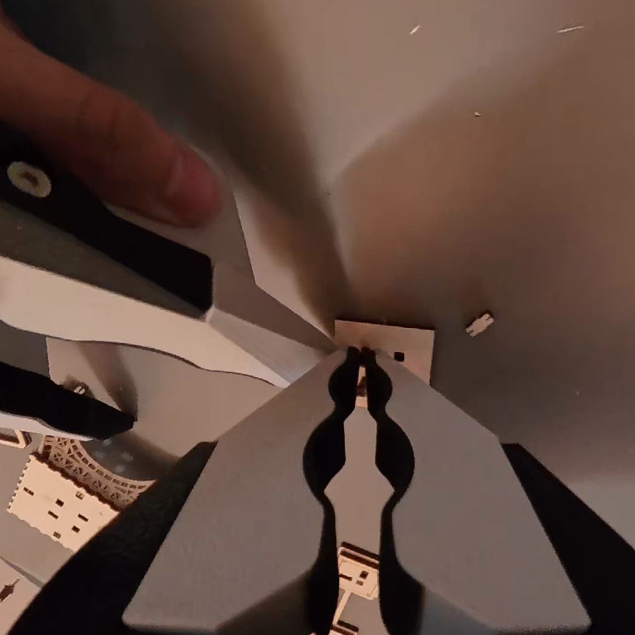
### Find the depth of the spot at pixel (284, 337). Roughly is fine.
13 centimeters.

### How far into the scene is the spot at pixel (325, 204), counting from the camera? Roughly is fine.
15 centimeters.

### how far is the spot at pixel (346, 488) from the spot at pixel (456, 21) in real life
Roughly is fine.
Looks like 15 centimeters.

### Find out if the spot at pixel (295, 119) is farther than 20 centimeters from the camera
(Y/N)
N.

